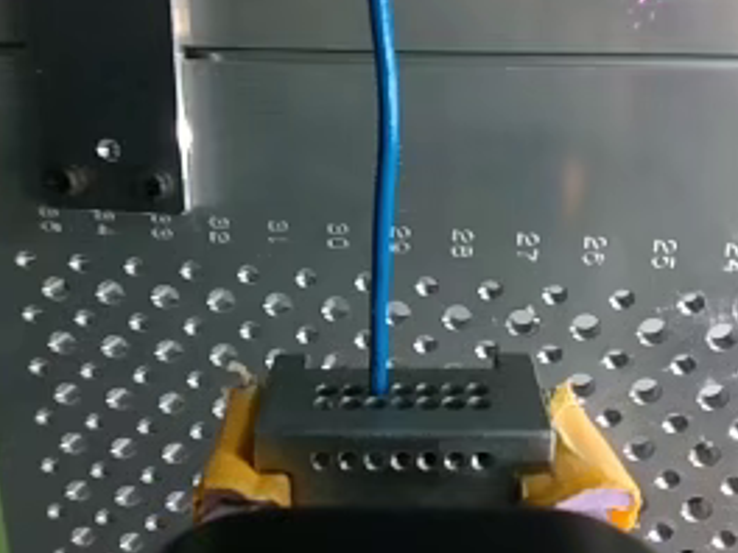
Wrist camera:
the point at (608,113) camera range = 24.2cm
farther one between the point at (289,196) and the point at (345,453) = The point at (289,196)
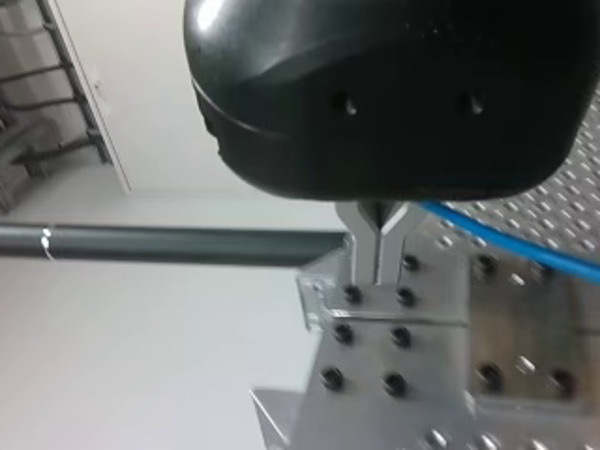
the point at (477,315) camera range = 28.5cm
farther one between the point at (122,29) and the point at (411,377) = The point at (122,29)
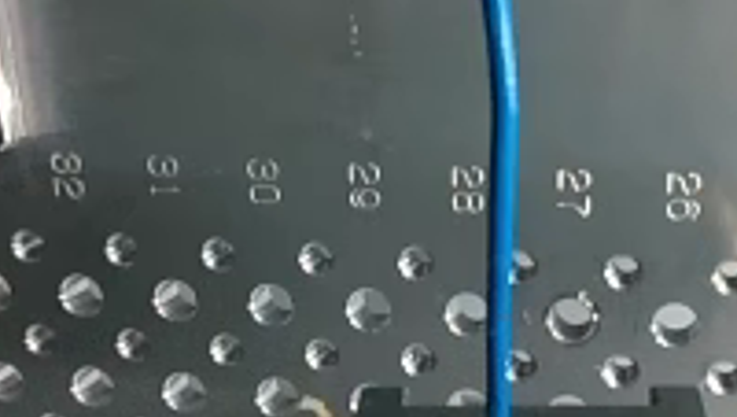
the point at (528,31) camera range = 19.9cm
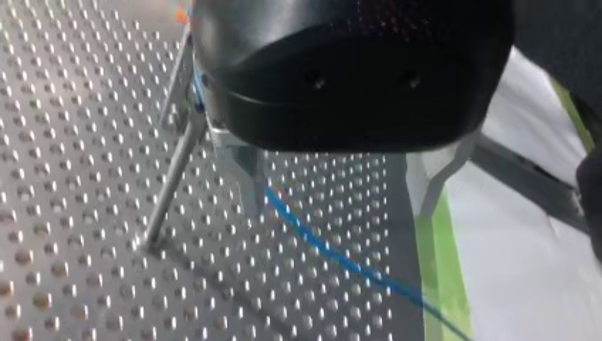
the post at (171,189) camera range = 25.2cm
